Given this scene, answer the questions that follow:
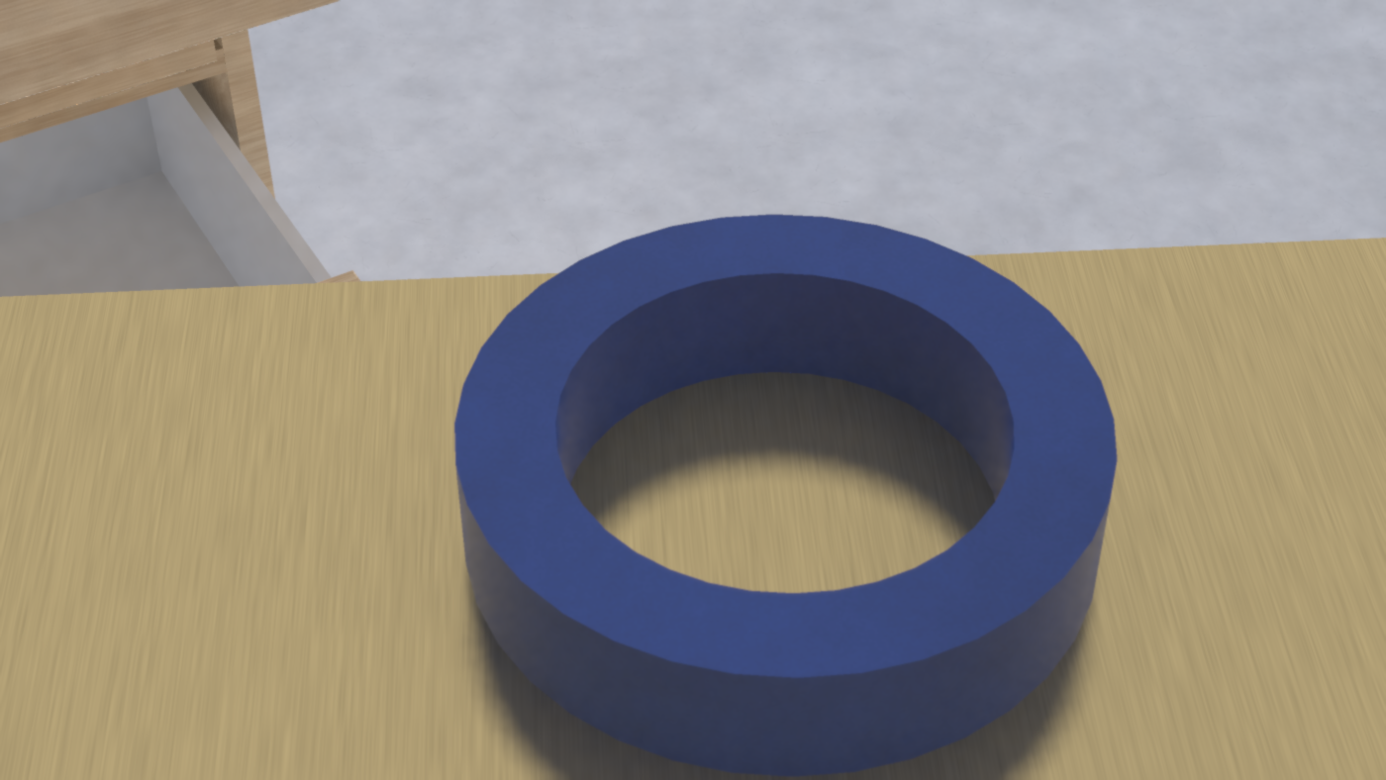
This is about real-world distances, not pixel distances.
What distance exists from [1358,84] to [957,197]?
395mm

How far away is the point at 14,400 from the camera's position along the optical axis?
0.415 m

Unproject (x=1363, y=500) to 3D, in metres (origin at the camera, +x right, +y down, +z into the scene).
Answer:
(0.117, 0.019, 0.396)

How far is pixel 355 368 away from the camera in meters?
0.421

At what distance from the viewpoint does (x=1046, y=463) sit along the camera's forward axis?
0.369m

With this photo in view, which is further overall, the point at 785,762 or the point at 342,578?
the point at 342,578

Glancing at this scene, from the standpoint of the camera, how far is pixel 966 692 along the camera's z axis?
0.350 m

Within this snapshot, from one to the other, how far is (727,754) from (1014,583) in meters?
0.052

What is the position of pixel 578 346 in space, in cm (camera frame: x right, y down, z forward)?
(-2.0, -0.7, 38.9)

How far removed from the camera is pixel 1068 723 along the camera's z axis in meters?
0.360

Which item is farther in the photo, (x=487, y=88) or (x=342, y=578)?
(x=487, y=88)

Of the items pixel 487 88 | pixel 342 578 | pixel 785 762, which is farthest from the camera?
pixel 487 88

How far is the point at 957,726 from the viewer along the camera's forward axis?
35.5 centimetres

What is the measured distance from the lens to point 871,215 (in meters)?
1.844

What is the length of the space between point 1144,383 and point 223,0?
0.599 meters

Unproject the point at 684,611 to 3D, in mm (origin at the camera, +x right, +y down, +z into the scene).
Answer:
(-1, 34, 346)

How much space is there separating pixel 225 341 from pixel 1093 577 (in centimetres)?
16.8

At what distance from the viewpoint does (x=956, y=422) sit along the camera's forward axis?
1.327 feet

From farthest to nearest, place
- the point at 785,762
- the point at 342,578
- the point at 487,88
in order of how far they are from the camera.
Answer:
the point at 487,88
the point at 342,578
the point at 785,762

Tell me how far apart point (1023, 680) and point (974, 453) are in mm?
55

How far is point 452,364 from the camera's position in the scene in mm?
422
